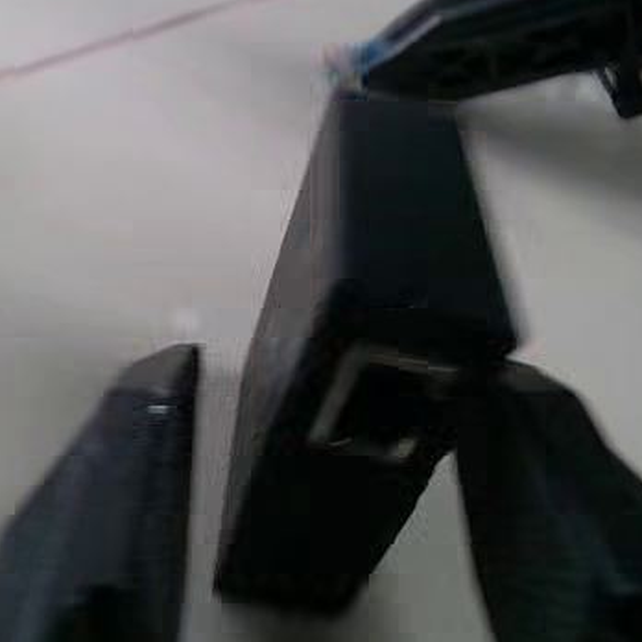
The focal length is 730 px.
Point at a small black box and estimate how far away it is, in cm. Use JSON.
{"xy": [384, 309], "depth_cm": 7.2}
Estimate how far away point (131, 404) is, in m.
0.081
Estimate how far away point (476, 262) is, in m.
0.078
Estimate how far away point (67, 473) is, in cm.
7.1
